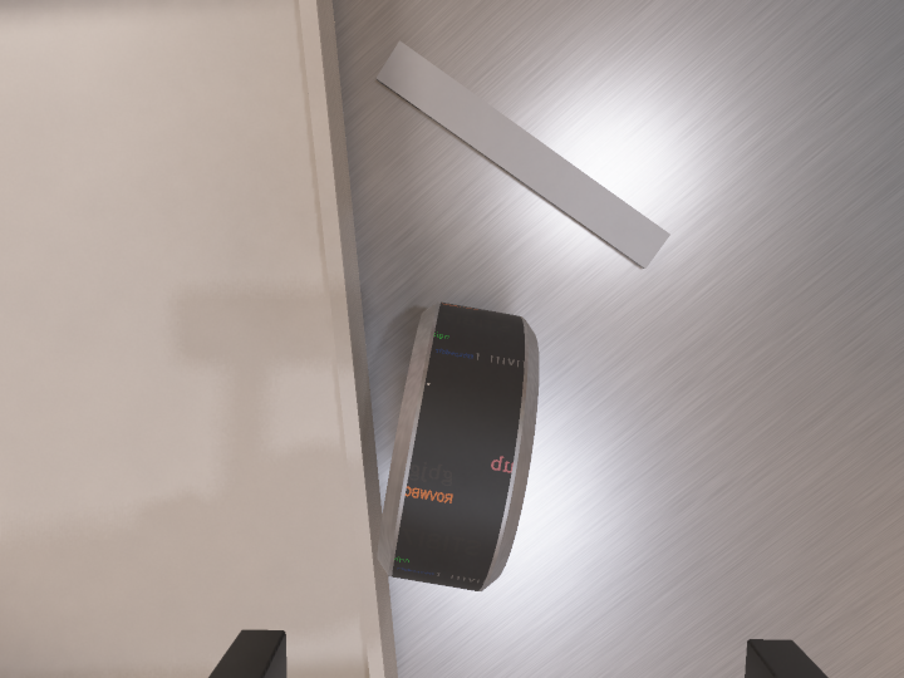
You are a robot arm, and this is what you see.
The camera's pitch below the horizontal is 81°.
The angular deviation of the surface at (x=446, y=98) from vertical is 90°.
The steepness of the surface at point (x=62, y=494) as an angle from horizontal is 0°.
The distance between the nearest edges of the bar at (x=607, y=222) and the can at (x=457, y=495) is 0.047 metres.
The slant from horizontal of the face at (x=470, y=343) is 57°.
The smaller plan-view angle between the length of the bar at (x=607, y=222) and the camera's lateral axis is 34°.
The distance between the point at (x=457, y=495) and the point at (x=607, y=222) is 0.120 metres.
